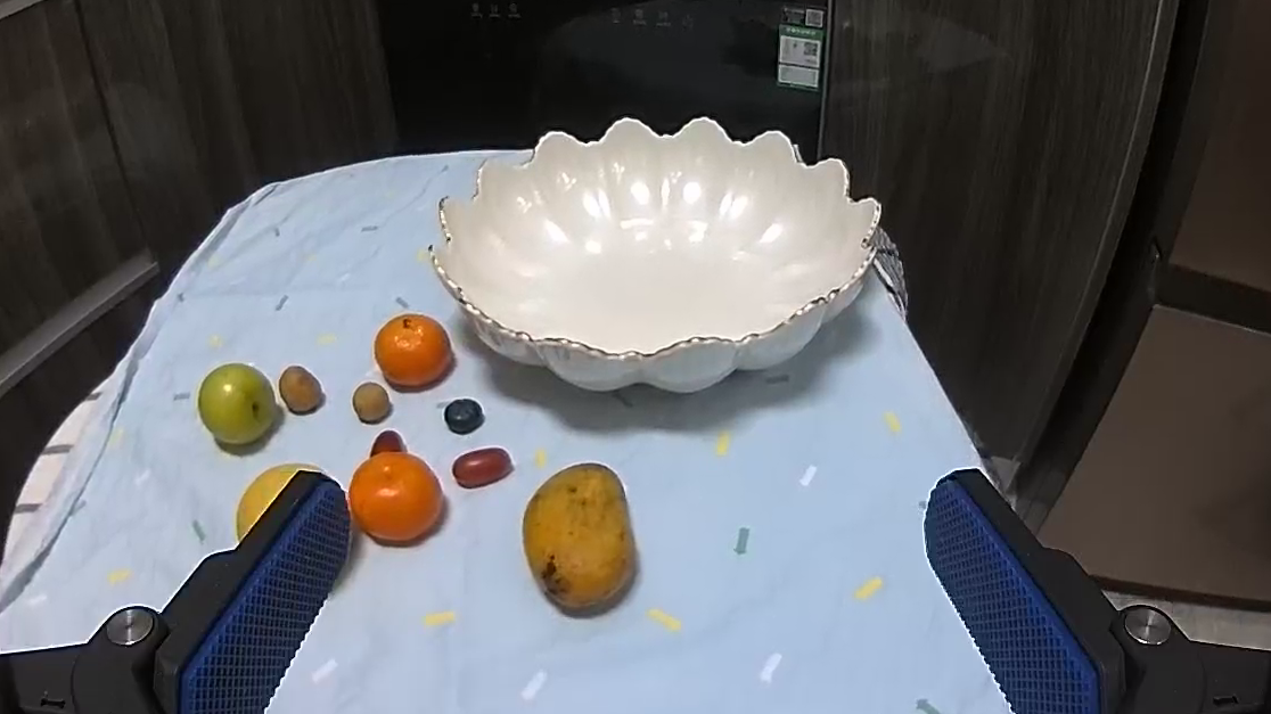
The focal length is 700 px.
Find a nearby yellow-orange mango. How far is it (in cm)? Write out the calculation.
Location: (580, 539)
Endpoints: (525, 555), (633, 528)
Apparent size = √((633 − 525)² + (555 − 528)²) = 111 px
Actual size ≈ 4.7 cm
Depth = focal length × actual size / apparent size = 700 × 4.7 / 111 = 29.6 cm
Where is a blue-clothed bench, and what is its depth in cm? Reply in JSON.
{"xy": [740, 625], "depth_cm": 27.0}
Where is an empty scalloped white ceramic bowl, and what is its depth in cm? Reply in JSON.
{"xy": [659, 271], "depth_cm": 49.5}
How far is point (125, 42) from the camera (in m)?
0.566
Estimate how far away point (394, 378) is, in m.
0.399
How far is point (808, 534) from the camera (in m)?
0.310
